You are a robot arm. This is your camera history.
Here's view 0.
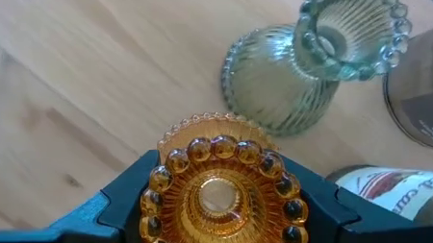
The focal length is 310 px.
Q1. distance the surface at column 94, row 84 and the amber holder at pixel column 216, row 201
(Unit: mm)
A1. 133 millimeters

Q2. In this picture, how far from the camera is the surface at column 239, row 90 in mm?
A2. 180 millimeters

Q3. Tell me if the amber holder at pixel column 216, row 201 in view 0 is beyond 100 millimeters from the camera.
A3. No

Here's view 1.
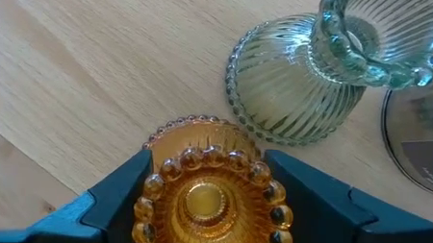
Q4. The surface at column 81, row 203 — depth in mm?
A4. 65 millimeters

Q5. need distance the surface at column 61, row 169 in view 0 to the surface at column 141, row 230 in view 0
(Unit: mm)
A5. 284 millimeters

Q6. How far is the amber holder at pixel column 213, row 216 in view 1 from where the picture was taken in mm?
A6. 80 millimeters

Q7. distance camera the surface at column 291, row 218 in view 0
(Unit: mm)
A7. 74 millimeters

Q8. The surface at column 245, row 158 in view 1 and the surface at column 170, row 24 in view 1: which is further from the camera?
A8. The surface at column 170, row 24 in view 1

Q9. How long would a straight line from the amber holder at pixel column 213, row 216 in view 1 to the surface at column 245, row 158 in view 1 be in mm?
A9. 17 millimeters

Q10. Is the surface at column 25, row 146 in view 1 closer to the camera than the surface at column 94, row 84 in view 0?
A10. Yes

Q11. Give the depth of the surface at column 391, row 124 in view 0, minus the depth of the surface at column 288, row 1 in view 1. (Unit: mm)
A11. 31 millimeters

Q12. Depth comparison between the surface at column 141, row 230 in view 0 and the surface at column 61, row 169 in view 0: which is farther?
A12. The surface at column 61, row 169 in view 0

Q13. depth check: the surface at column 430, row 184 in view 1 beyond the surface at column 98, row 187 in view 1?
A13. Yes

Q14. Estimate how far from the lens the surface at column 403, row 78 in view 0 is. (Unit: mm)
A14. 188 millimeters

